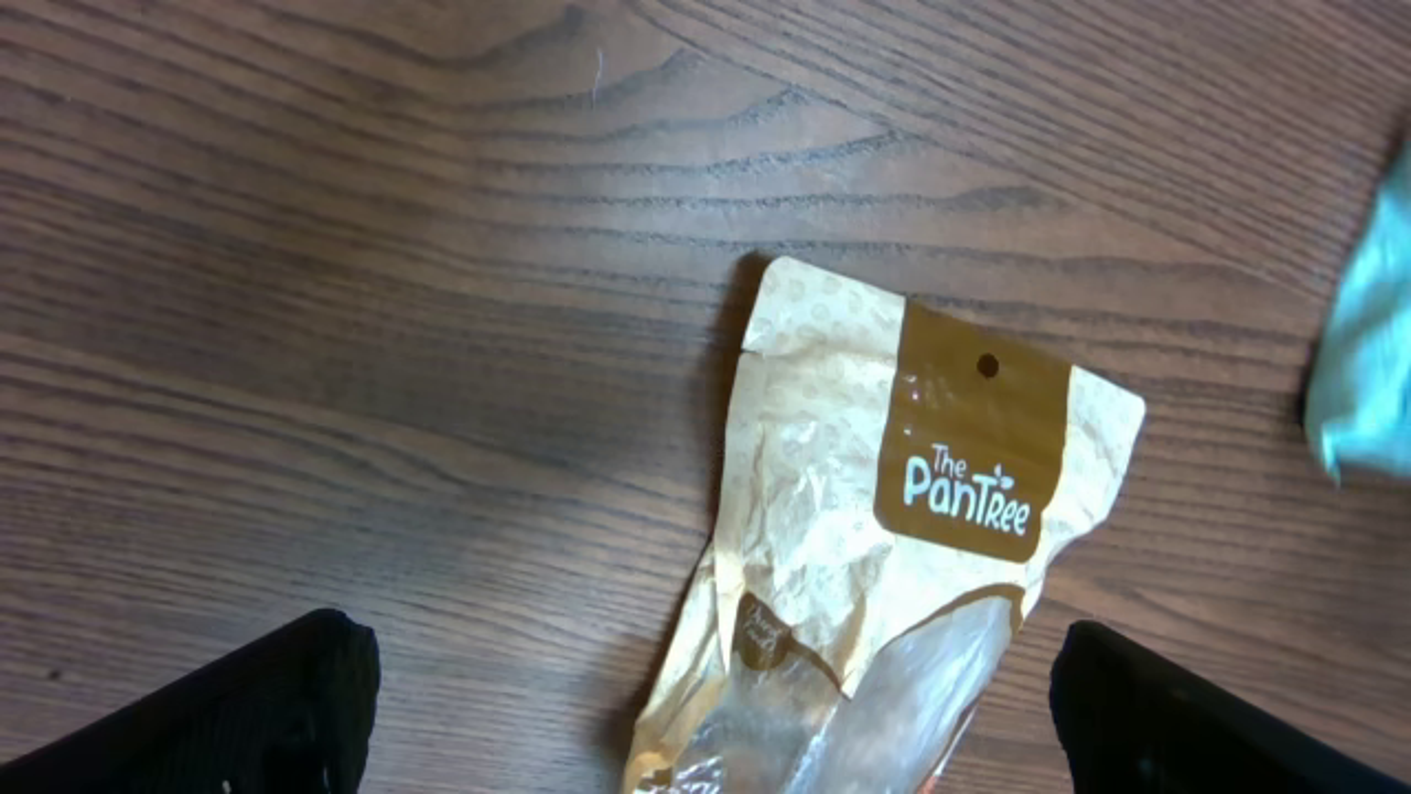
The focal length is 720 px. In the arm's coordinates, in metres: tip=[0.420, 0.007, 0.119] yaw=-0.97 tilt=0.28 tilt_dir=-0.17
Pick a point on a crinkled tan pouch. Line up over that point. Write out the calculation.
Crinkled tan pouch: pixel (929, 444)
Where the gripper would land: (621, 406)
Gap right in the picture ≈ 0.084 m
Gap up in the picture ≈ -0.007 m
Picture right, in the arm's axes = (cos(yaw), sin(yaw)) = (cos(-0.97), sin(-0.97)) = (0.565, -0.825)
Picture up, in the arm's axes = (-sin(yaw), cos(yaw)) = (0.825, 0.565)
Move = gap right × picture right + gap up × picture up = 0.084 × (0.565, -0.825) + (-0.007) × (0.825, 0.565) = (0.042, -0.073) m
New position = tip + move = (0.420, 0.007) + (0.042, -0.073) = (0.462, -0.066) m
Distance to move = √(0.042² + (-0.073)²) = 0.084 m
Lined up before the move (within 0.02 m)? 0.084 ≥ 0.02, so no
